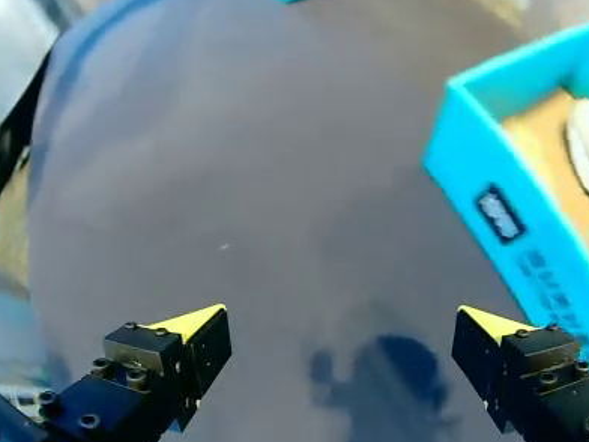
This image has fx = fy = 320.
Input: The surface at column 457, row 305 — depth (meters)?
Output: 0.287 meters
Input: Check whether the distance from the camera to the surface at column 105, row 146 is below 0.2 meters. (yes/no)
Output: no
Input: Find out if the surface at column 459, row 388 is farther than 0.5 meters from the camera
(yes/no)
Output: no
